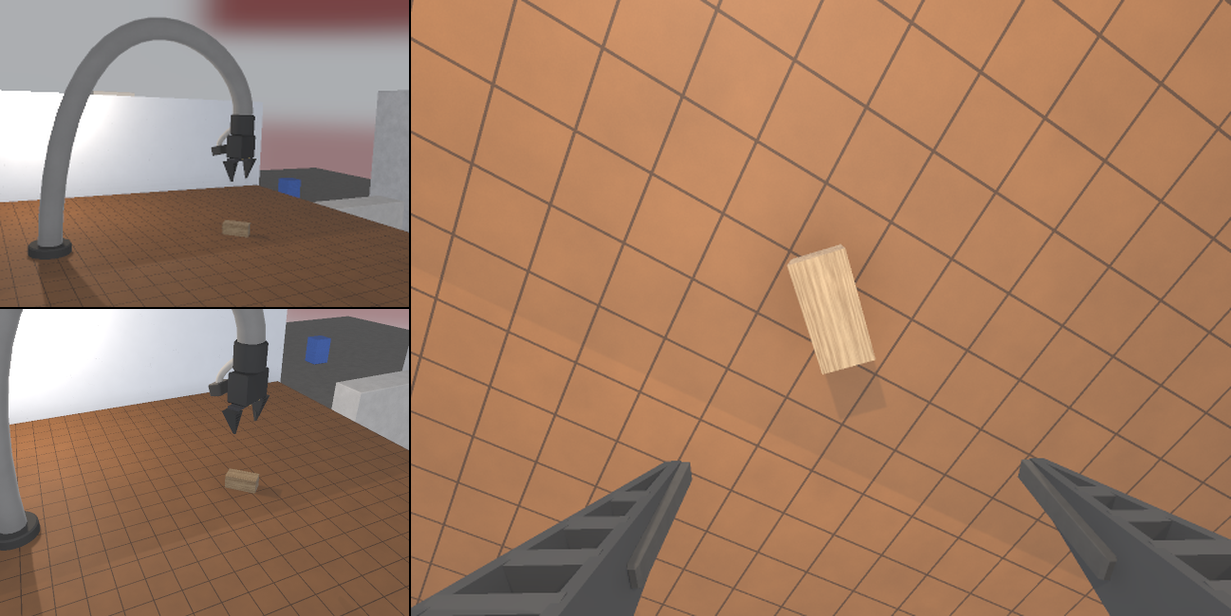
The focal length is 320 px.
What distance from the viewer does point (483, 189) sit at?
0.619ft

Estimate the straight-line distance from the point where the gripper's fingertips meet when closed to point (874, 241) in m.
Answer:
0.152

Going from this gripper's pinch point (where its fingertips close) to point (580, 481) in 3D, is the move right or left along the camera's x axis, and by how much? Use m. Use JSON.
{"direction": "left", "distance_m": 0.190}

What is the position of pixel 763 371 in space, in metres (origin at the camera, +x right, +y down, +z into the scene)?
(-0.040, 0.044, 0.222)

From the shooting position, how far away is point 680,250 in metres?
0.200

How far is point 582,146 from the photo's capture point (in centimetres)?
18.4

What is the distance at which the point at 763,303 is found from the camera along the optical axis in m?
0.209

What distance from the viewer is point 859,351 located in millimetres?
186

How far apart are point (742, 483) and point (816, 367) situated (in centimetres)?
11.1

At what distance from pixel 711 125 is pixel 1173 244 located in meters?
0.292

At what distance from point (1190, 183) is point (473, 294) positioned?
0.449 meters

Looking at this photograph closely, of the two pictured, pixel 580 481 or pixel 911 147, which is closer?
pixel 911 147

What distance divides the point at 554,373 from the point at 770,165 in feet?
0.660

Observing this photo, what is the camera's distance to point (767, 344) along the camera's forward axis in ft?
0.710

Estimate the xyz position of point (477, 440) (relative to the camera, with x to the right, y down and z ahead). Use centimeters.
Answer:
(-24.8, 9.6, 23.3)

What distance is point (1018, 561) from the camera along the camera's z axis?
0.270 metres

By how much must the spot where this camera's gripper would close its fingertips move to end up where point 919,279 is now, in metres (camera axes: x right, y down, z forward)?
(0.056, -0.053, 0.136)

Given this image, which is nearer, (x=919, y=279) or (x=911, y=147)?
(x=911, y=147)

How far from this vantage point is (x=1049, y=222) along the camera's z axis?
0.650 feet

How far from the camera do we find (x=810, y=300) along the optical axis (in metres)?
0.178

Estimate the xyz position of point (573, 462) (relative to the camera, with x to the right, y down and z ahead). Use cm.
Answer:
(-18.3, 11.5, 23.9)

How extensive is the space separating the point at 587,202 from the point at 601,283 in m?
0.050

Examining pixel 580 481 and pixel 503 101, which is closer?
pixel 503 101

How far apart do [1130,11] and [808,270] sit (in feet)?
0.715
